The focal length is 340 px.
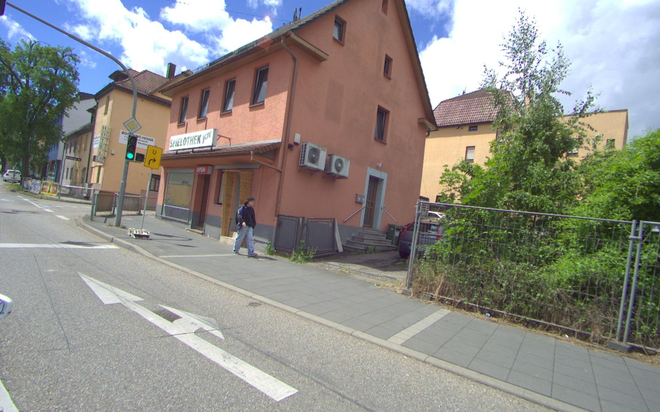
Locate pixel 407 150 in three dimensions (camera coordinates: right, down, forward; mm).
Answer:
(3536, -2892, 15816)

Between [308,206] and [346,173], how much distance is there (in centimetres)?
177

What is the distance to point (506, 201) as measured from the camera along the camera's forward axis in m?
7.54

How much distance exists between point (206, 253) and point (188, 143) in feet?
20.2

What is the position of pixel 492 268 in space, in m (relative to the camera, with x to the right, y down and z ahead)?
(3.07, 0.98, 6.49)

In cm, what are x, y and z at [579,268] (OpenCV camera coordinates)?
(447, 93, 613)

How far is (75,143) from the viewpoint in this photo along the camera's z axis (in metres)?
34.4

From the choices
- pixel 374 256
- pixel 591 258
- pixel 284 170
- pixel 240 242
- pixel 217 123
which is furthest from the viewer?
pixel 217 123

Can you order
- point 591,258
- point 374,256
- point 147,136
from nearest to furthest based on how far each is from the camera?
point 591,258 < point 374,256 < point 147,136

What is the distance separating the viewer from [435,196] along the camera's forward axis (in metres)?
34.1

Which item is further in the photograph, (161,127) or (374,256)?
(161,127)

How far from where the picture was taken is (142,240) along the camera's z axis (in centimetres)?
965

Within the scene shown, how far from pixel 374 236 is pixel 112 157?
2218 centimetres

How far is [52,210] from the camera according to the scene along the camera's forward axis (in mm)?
16146

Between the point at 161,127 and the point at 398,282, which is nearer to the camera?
the point at 398,282

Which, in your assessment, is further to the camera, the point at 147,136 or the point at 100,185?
the point at 147,136

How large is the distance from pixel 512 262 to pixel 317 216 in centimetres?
682

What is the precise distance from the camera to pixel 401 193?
51.4 ft

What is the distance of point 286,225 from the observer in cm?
1093

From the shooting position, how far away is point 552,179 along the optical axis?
7.81 m

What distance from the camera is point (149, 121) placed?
88.9 ft

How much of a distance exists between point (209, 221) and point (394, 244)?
294 inches

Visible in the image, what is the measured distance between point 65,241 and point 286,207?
586 centimetres
